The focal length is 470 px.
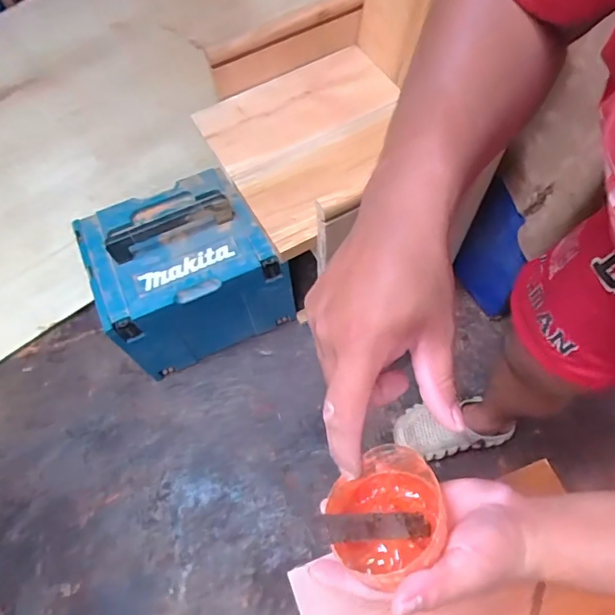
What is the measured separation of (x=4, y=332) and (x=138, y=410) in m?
0.402

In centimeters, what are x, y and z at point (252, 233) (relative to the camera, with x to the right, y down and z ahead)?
(-11.8, -15.8, 101.5)

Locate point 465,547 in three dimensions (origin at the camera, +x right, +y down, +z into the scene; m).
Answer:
(0.102, 0.155, 0.305)

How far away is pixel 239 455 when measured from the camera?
1.133 m

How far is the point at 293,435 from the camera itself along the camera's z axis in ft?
3.762

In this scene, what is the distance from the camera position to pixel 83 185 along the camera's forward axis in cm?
120.1

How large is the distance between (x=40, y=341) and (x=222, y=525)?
2.270 feet

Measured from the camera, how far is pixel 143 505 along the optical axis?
1.085 metres

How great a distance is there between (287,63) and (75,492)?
1.088 meters

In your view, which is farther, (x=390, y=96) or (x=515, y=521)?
(x=390, y=96)

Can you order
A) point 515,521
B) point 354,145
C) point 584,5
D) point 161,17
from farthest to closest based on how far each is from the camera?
point 161,17
point 354,145
point 515,521
point 584,5

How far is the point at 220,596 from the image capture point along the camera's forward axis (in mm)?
1006

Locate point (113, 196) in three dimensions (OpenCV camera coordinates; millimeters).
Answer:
(-511, -293, 1244)

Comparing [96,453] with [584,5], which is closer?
[584,5]

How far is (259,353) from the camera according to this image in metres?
1.250

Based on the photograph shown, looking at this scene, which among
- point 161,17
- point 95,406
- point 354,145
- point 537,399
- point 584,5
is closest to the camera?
point 584,5

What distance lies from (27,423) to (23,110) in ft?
2.491

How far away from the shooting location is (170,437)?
116.8cm

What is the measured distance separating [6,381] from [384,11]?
1.238 m

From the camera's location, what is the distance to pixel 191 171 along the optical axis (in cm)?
126.2

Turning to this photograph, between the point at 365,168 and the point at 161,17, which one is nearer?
the point at 365,168

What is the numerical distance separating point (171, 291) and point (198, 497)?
48.3 centimetres

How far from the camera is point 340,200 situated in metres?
0.725
